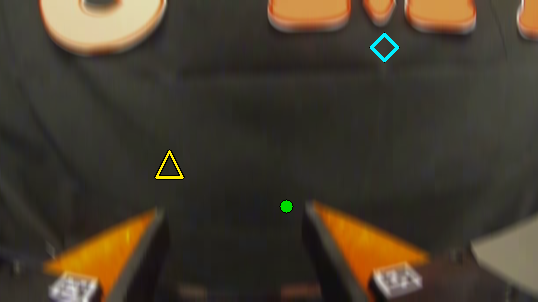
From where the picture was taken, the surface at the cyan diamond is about 35cm away.
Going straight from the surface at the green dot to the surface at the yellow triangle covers 24cm.
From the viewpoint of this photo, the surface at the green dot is 54cm away.
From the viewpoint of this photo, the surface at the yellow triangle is 48cm away.
